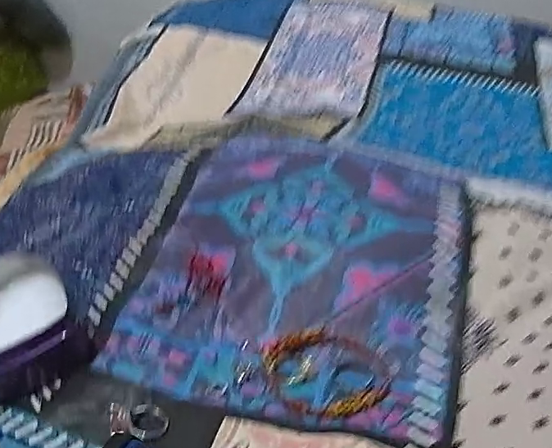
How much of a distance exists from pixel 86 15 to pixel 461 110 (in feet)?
4.911

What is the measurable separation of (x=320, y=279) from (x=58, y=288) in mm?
156

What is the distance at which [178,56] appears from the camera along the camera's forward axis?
716 mm

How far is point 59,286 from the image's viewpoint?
279 millimetres

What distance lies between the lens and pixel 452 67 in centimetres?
65.4

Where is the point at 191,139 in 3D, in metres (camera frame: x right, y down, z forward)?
(-0.076, -0.075, 0.441)

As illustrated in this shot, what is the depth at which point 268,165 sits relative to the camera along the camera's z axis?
0.373 m

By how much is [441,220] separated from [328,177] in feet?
0.297

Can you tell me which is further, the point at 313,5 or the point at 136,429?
the point at 313,5

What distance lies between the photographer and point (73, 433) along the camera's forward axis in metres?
0.228

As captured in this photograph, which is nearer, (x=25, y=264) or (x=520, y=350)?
(x=520, y=350)

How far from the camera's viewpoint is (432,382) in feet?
0.791

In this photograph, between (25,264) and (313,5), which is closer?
(25,264)

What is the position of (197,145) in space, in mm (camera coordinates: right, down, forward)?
(-66, -66, 417)

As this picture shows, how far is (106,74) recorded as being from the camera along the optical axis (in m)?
0.723

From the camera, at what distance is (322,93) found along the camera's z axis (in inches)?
25.56

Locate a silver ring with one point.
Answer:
(148, 421)

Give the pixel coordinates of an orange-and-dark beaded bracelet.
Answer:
(328, 370)
